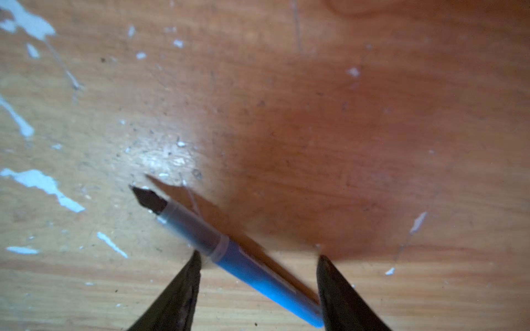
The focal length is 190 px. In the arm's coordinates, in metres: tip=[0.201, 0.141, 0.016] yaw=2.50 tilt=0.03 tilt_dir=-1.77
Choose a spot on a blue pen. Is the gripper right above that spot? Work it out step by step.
Blue pen: at (212, 243)
Where the gripper would land: (256, 266)
Gap right in the picture ≈ -0.020 m
Gap up in the picture ≈ 0.019 m
Picture right, in the arm's axes = (cos(yaw), sin(yaw)) = (cos(2.50), sin(2.50)) = (-0.801, 0.598)
Picture up, in the arm's axes = (-sin(yaw), cos(yaw)) = (-0.598, -0.801)
Move = gap right * picture right + gap up * picture up = -0.020 * (-0.801, 0.598) + 0.019 * (-0.598, -0.801) = (0.005, -0.027) m
Target = tip + move = (0.201, 0.141) + (0.005, -0.027) = (0.206, 0.114) m
Distance to move = sqrt(0.005^2 + (-0.027)^2) = 0.027 m
Lined up (within 0.02 m)? 0.027 >= 0.02, so no
